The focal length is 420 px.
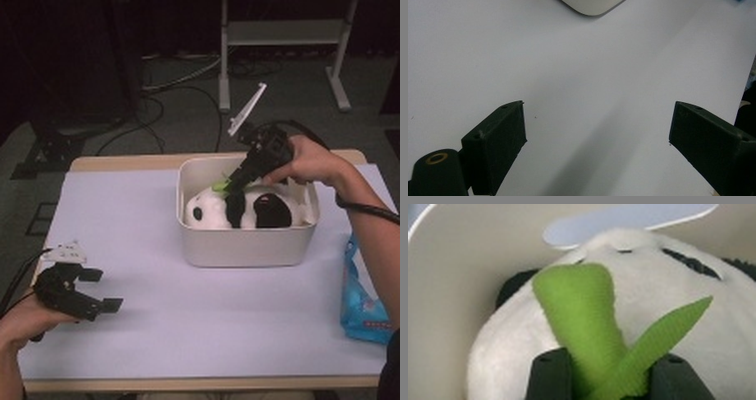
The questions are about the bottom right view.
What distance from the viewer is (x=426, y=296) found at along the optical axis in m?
0.166

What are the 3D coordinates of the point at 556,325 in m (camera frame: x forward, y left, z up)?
(0.118, 0.007, -0.007)

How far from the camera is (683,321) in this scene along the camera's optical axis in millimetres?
109

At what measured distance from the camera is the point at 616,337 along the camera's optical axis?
0.111 meters

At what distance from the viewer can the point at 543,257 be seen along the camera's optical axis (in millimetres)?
219

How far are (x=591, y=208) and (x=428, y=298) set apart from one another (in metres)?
0.082

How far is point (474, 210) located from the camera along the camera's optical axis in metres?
0.177

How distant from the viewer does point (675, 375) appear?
89 millimetres

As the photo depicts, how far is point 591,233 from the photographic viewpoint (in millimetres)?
320

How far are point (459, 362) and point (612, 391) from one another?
0.336ft

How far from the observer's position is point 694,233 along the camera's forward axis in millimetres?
225

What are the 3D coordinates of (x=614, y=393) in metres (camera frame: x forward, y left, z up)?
(0.096, -0.008, -0.021)

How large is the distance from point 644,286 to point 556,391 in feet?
0.227

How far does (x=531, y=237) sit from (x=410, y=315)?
73mm

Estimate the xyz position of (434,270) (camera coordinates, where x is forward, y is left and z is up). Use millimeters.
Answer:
(173, 61, 13)

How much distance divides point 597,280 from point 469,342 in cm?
9.2

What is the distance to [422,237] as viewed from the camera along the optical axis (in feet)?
0.546
